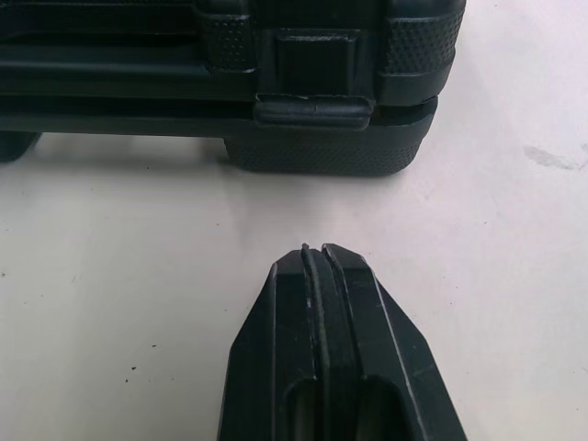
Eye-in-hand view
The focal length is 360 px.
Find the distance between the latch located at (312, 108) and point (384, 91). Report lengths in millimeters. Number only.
18
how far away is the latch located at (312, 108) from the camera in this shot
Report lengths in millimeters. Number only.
85
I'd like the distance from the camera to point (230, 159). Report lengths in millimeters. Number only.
120
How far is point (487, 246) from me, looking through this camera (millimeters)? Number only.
112
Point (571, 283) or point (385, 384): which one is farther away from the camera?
point (571, 283)
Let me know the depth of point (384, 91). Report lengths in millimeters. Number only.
86
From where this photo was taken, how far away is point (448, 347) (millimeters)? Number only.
96
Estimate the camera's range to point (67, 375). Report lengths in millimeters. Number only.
96
